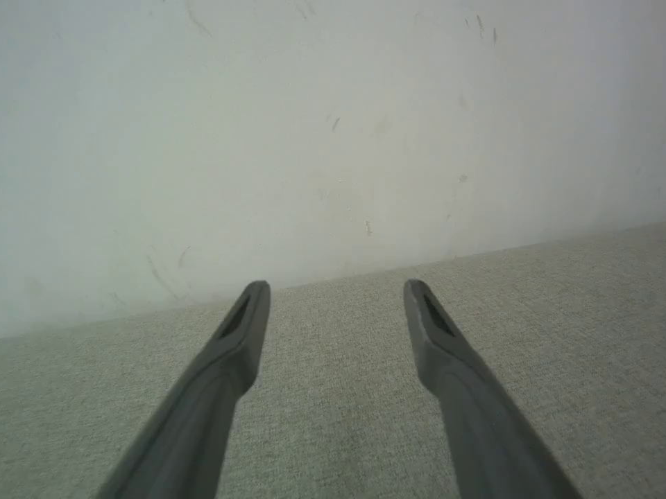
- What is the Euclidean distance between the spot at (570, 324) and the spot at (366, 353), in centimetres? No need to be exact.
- 13 cm
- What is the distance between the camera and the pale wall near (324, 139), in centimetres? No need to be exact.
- 36 cm
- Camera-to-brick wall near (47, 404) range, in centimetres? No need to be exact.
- not in the image
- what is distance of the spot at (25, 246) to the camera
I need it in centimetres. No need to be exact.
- 37 cm
